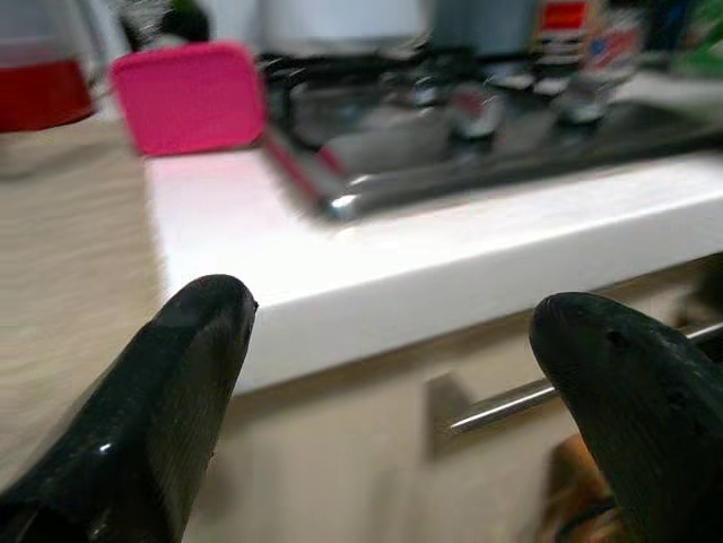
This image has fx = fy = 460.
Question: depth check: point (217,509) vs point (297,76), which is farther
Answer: Of point (217,509) and point (297,76), the camera is farther from point (297,76).

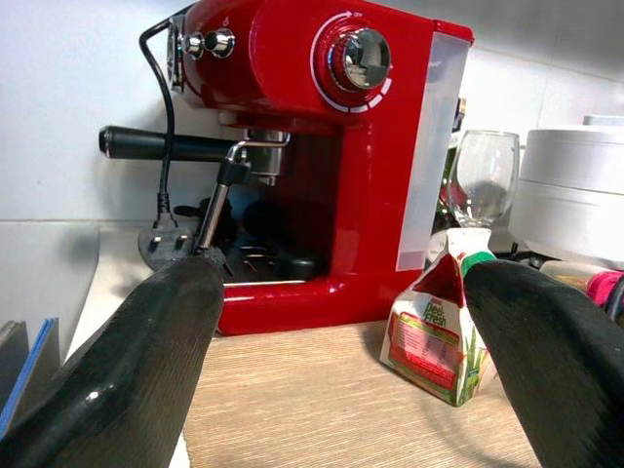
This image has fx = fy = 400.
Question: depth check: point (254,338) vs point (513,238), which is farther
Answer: Of point (254,338) and point (513,238), the camera is farther from point (513,238).

